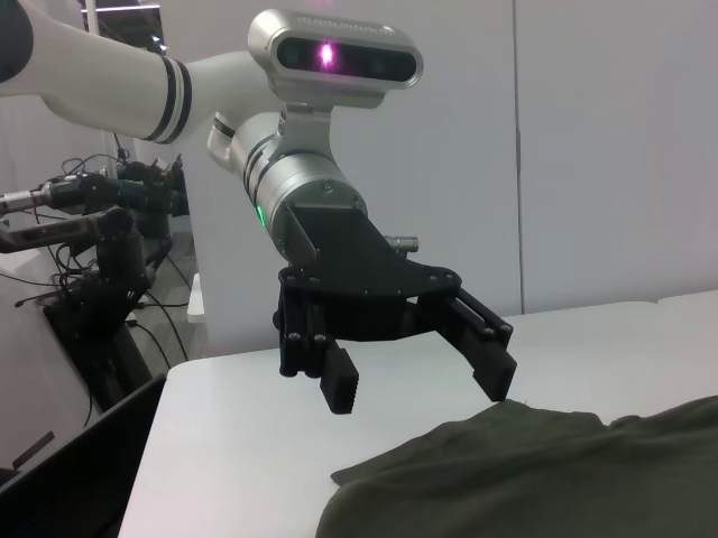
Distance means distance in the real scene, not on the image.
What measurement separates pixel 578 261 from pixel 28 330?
1.207 m

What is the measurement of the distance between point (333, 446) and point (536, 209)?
0.440 metres

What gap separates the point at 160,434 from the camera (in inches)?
23.84

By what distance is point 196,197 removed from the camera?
0.791m

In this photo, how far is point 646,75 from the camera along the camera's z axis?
2.726ft

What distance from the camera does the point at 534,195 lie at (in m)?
0.846

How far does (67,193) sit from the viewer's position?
1.405 meters

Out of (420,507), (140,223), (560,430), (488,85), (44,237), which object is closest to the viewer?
(420,507)

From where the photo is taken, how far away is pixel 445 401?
2.031 feet

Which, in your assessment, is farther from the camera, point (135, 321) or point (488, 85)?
point (135, 321)

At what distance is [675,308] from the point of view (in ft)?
2.701

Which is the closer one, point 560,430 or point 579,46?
point 560,430

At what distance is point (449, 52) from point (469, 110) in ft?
0.232

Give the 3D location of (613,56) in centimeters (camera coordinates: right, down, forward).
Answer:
(29.6, -25.8, 82.1)

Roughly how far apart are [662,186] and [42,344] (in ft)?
4.341

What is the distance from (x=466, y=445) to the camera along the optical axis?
533 mm

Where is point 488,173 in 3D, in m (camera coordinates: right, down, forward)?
(0.151, -0.121, 0.832)

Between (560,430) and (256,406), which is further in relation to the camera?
(256,406)

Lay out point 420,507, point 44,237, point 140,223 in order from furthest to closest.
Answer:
point 140,223
point 44,237
point 420,507

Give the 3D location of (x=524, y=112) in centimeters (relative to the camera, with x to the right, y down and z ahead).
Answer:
(19.1, -19.2, 82.0)

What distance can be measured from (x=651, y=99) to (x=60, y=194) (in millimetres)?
1127

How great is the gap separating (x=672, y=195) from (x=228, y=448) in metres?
0.635

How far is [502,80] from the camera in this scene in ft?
2.649
